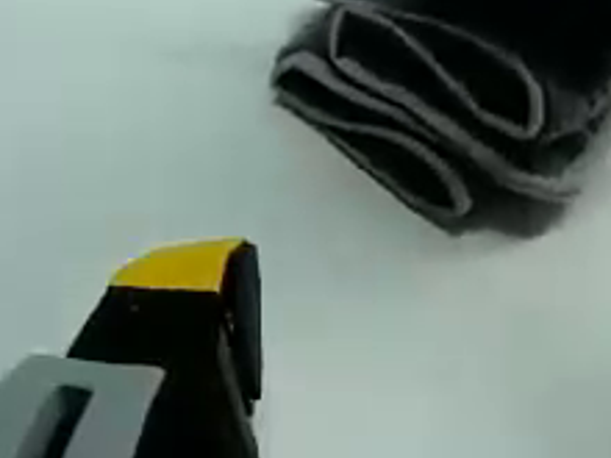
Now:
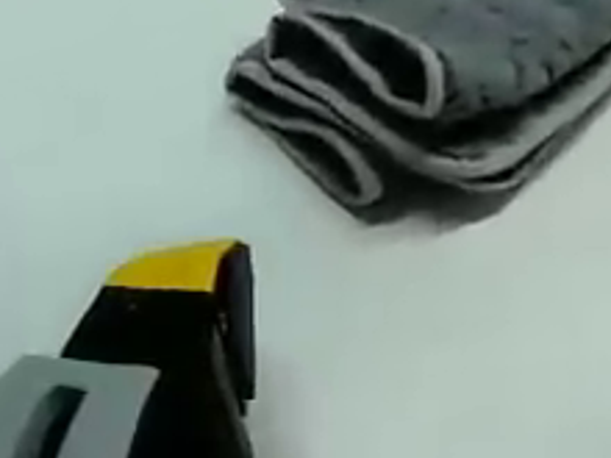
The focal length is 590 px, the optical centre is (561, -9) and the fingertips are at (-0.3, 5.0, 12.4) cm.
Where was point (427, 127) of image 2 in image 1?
[526, 147]
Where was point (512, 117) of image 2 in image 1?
[582, 141]
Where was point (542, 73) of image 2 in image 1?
[600, 103]
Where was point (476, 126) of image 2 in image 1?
[558, 147]
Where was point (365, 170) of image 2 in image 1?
[457, 184]
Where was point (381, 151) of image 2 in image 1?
[473, 166]
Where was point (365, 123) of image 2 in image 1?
[456, 136]
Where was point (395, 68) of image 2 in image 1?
[488, 84]
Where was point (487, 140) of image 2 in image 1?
[563, 160]
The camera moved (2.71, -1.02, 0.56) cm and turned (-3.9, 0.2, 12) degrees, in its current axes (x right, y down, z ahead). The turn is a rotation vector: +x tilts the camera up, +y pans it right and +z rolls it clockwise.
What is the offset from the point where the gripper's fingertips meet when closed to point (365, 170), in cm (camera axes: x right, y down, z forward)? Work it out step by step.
Match in image 1: (457, 184)
Lens distortion: too large to triangulate
Depth ≈ 17.6 cm
Right of the camera ≈ -6.3 cm
Down from the camera ≈ 5.8 cm
Offset = (right, down, depth) - fingertips = (-6.3, 5.8, 17.6) - (-0.3, 5.0, 12.4) = (-6.0, 0.8, 5.2) cm
Between the fingers? no
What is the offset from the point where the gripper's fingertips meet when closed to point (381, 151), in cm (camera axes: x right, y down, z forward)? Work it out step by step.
Match in image 1: (473, 166)
Lens distortion: too large to triangulate
Depth ≈ 18.3 cm
Right of the camera ≈ -5.9 cm
Down from the camera ≈ 5.3 cm
Offset = (right, down, depth) - fingertips = (-5.9, 5.3, 18.3) - (-0.3, 5.0, 12.4) = (-5.6, 0.3, 5.9) cm
Between the fingers? no
